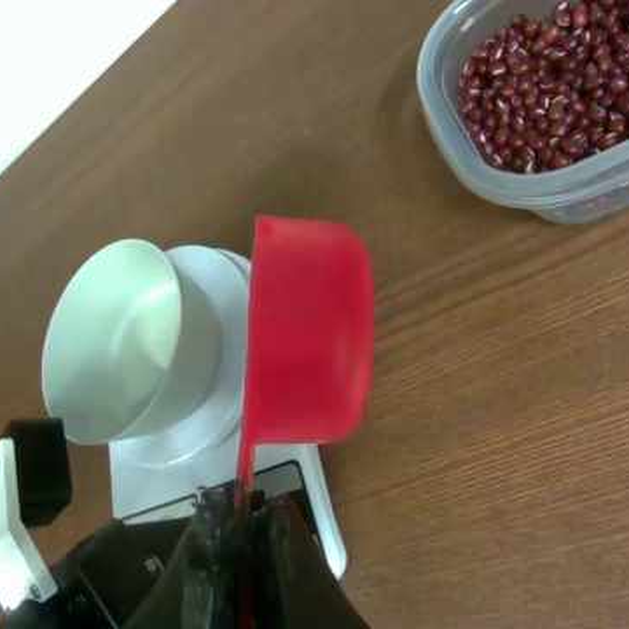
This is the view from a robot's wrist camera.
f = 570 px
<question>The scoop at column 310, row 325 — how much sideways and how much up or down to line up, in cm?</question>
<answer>0.9 cm right and 2.8 cm up</answer>
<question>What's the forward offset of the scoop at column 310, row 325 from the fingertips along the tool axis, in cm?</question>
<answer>1.7 cm</answer>
